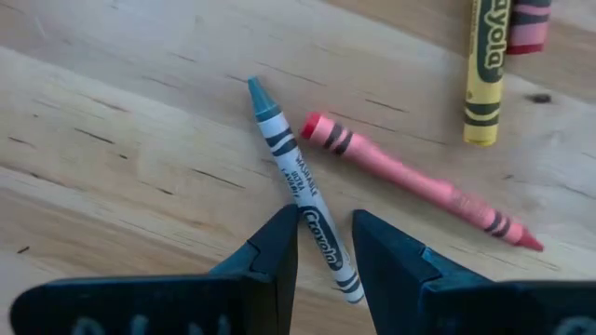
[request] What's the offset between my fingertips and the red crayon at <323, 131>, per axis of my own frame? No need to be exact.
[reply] 0 cm to the left, 3 cm up and 0 cm back
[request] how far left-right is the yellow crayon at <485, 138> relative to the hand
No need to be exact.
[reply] 4 cm to the right
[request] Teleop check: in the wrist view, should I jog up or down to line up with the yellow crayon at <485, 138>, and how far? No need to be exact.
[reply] 3 cm up
